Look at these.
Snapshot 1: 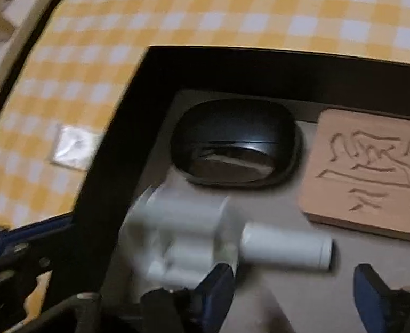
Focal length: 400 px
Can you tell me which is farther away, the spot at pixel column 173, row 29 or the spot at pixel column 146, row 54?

The spot at pixel column 173, row 29

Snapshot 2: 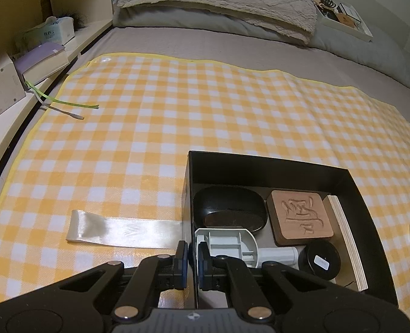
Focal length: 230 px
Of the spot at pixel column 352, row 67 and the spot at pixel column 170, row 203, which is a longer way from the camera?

The spot at pixel column 352, row 67

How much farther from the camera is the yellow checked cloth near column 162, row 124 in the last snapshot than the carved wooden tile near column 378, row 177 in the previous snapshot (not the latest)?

0.137 meters

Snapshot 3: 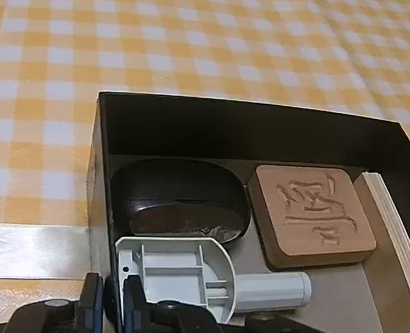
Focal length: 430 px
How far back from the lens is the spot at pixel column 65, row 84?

Roughly 0.288 meters

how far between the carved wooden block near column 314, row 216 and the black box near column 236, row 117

Roughly 0.077 meters

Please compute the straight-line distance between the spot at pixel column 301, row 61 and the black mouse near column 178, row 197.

Roughly 0.235 meters

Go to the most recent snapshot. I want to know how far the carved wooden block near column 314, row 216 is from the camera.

Roughly 0.255 meters

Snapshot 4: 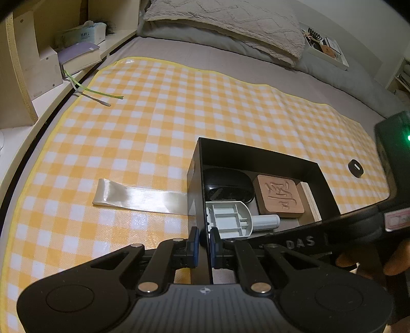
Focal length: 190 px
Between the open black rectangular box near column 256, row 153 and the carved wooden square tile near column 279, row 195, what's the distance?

Roughly 0.072 meters

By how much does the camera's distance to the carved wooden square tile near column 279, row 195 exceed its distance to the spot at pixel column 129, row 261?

Roughly 0.190 meters

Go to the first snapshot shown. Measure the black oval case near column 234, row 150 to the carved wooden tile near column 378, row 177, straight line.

Roughly 0.081 meters

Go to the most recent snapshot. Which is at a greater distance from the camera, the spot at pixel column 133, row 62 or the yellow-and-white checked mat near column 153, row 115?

The spot at pixel column 133, row 62

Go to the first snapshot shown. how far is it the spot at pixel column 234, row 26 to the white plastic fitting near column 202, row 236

Roughly 0.174 meters

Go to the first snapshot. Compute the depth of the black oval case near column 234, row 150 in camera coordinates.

Roughly 0.225 meters

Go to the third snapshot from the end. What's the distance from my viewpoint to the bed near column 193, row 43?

Roughly 0.591 meters

